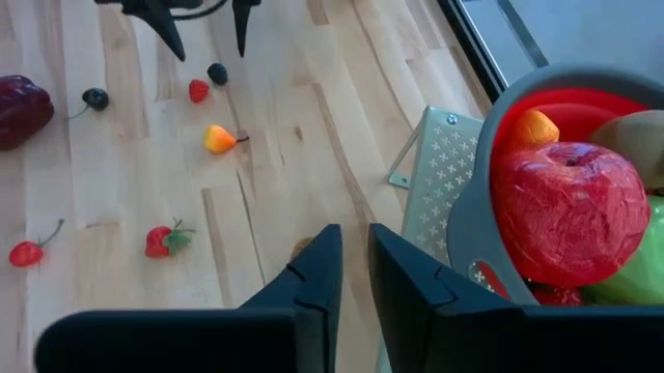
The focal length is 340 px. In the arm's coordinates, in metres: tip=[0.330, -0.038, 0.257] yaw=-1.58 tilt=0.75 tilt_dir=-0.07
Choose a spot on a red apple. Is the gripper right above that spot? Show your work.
Red apple: pixel (569, 211)
Where the gripper would land: (325, 298)
Offset right in the image ≈ 0.104 m
Offset up in the image ≈ 0.024 m
Image right, in the arm's axes = (cos(yaw), sin(yaw)) = (cos(-1.58), sin(-1.58)) = (-0.009, -1.000)
Image up, in the arm's axes = (-sin(yaw), cos(yaw)) = (1.000, -0.009)
Move = offset right × image right + offset up × image up = 0.104 × (-0.009, -1.000) + 0.024 × (1.000, -0.009) = (0.023, -0.104) m
Target = tip + move = (0.330, -0.038) + (0.023, -0.104) = (0.353, -0.142) m
Length of the move = √(0.023² + (-0.104)²) = 0.107 m
Lined up (within 0.02 m)? 0.107 ≥ 0.02, so no
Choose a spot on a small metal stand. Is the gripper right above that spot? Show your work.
Small metal stand: pixel (436, 177)
Where the gripper would land: (325, 298)
Offset right in the image ≈ 0.082 m
Offset up in the image ≈ 0.084 m
Image right, in the arm's axes = (cos(yaw), sin(yaw)) = (cos(-1.58), sin(-1.58)) = (-0.009, -1.000)
Image up, in the arm's axes = (-sin(yaw), cos(yaw)) = (1.000, -0.009)
Move = offset right × image right + offset up × image up = 0.082 × (-0.009, -1.000) + 0.084 × (1.000, -0.009) = (0.083, -0.083) m
Target = tip + move = (0.330, -0.038) + (0.083, -0.083) = (0.413, -0.121) m
Length of the move = √(0.083² + (-0.083)²) = 0.117 m
Lined up (within 0.02 m)? 0.117 ≥ 0.02, so no
